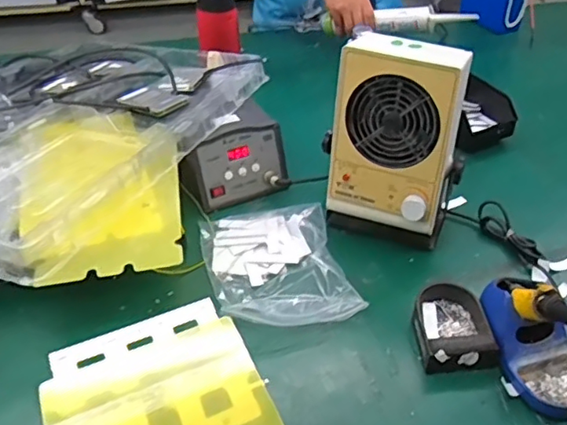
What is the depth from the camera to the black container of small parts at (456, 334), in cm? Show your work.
Edges: (448, 282), (448, 372)
True size across the view ≈ 9.7 cm
Apparent size = 372 − 282 = 90 px
Focal length ≈ 560 px
Distance = focal length × true size ÷ apparent size = 560 × 9.7 ÷ 90 = 60.4 cm
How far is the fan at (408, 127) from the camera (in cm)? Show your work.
Edges: (412, 38), (378, 234)
True size across the view ≈ 25.1 cm
Apparent size = √((412 − 378)² + (234 − 38)²) = 199 px
Distance = focal length × true size ÷ apparent size = 560 × 25.1 ÷ 199 = 70.6 cm
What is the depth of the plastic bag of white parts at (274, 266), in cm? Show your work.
Edges: (214, 295), (362, 296)
True size across the view ≈ 18.1 cm
Apparent size = √((362 − 214)² + (296 − 295)²) = 148 px
Distance = focal length × true size ÷ apparent size = 560 × 18.1 ÷ 148 = 68.5 cm
